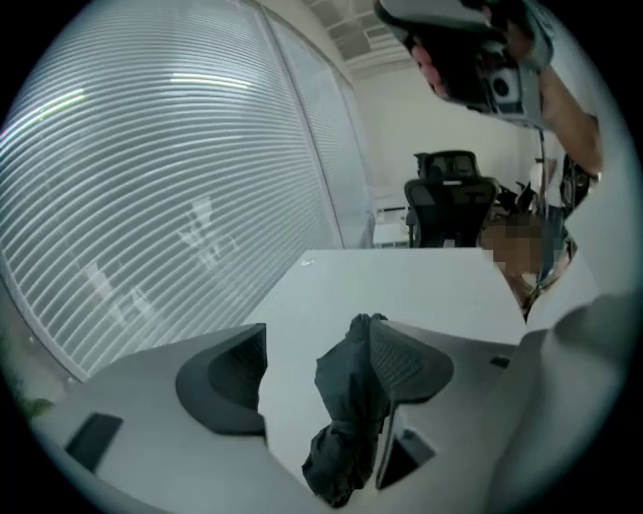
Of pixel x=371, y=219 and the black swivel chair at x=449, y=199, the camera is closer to the black swivel chair at x=449, y=199.
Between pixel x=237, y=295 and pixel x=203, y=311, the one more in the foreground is pixel x=203, y=311.
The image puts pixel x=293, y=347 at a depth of 262 millimeters.
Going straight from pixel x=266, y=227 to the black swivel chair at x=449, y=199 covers 933 millimeters.
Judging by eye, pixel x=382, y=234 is 1611 millimeters from the camera.
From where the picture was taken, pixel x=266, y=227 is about 477 millimeters away.
